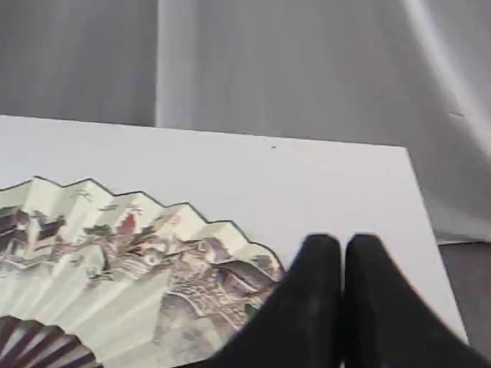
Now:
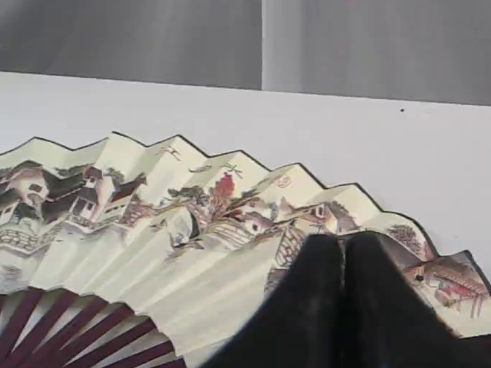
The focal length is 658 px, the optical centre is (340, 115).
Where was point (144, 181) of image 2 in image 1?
[64, 222]
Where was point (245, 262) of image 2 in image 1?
[145, 290]
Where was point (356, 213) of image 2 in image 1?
[229, 245]
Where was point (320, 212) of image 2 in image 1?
[202, 247]
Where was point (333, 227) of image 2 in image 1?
[211, 258]
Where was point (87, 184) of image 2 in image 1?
[19, 226]
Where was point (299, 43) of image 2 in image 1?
[191, 46]
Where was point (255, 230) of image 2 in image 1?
[152, 262]
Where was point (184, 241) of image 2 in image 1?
[98, 273]
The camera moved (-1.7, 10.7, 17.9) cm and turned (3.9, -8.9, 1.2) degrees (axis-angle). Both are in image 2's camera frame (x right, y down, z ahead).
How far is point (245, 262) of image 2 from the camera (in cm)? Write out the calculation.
Same point in image 1: (145, 290)
Lens distortion: small
Corrected for the turn = (145, 290) rotated by (-3.9, 8.9, -1.2) degrees = (253, 335)
Parallax in y = 335 - 262 = 73 px
Pixels from centre = 335 - 115 = 220 px
Depth = (focal length * move down - pixels from centre * move ahead) / parallax = (658 * 10.7 - 220 * 17.9) / 73 = (7040.6 - 3938) / 73 = 3102.6 / 73 = 42.5 cm
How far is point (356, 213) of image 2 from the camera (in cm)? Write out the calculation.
Same point in image 1: (229, 245)
Lens distortion: small
Corrected for the turn = (229, 245) rotated by (-3.9, 8.9, -1.2) degrees = (335, 291)
Parallax in y = 291 - 213 = 78 px
Pixels from centre = 291 - 115 = 176 px
Depth = (focal length * move down - pixels from centre * move ahead) / parallax = (658 * 10.7 - 176 * 17.9) / 78 = (7040.6 - 3150.4) / 78 = 3890.2 / 78 = 49.9 cm
